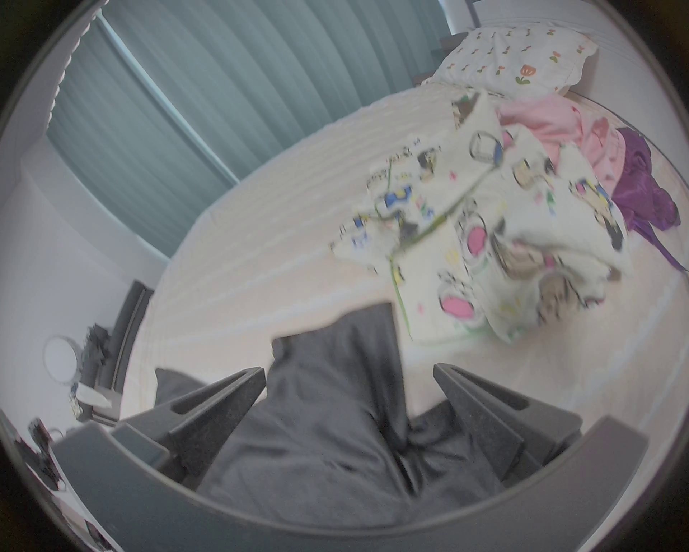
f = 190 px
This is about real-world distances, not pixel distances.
Straight-line distance, the spot at pixel <412, 316> to the spot at pixel <406, 389>: 0.058 m.
In this image, the depth of the spot at pixel <355, 116> is roughly 0.644 m.
The distance between the camera and the spot at pixel <412, 316> comes out to 0.147 m.
The spot at pixel <455, 200> has a depth from the camera of 0.134 m.
The spot at pixel <457, 385> sits 0.067 m from the camera.
